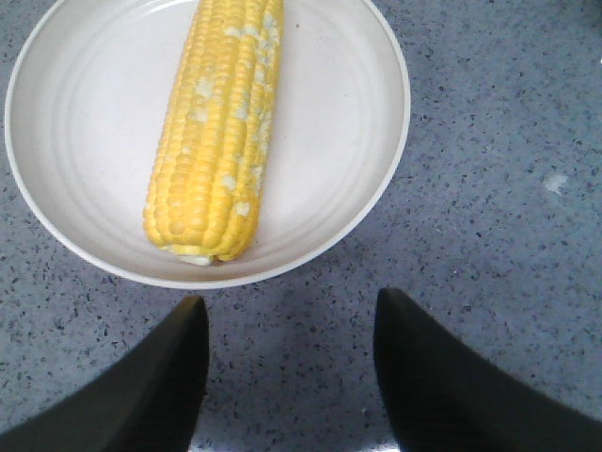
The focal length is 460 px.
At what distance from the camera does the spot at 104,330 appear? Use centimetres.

21.0 cm

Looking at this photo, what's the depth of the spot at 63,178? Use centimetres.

22.5 cm

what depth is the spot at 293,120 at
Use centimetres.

24.4 cm

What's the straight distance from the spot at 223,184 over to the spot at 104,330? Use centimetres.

9.0 cm

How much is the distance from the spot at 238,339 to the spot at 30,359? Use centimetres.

9.1 cm

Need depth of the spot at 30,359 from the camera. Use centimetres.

20.6 cm

